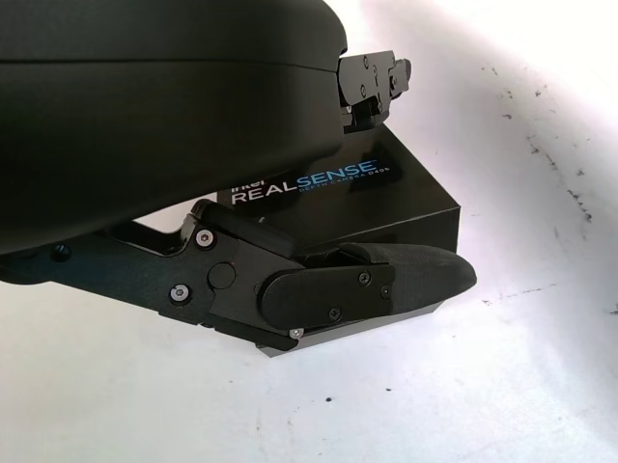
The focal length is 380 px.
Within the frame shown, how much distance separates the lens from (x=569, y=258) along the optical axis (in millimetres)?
216

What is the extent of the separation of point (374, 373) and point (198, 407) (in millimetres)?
91

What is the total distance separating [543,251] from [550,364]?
64 mm

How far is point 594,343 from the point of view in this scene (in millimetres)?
195

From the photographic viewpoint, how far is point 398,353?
0.650 ft

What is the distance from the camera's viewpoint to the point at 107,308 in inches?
8.63

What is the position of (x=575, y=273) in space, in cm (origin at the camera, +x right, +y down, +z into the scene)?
(15.2, 2.6, 21.3)

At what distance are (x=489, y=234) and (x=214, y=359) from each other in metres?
0.172

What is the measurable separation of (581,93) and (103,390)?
1.172ft

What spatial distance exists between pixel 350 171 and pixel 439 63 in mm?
163

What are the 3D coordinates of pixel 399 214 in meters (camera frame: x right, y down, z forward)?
(0.036, -0.005, 0.149)

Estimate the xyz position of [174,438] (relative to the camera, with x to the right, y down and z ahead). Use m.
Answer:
(-0.065, 0.103, 0.184)

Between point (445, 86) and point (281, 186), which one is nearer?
point (281, 186)

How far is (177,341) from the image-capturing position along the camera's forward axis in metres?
0.209

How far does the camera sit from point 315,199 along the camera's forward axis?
6.49 inches

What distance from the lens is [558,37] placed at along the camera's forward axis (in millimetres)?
285

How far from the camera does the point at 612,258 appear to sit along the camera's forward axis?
0.706 ft

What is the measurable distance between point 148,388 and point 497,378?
0.181 metres

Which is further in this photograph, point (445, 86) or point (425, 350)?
point (445, 86)

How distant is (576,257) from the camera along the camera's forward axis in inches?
8.53
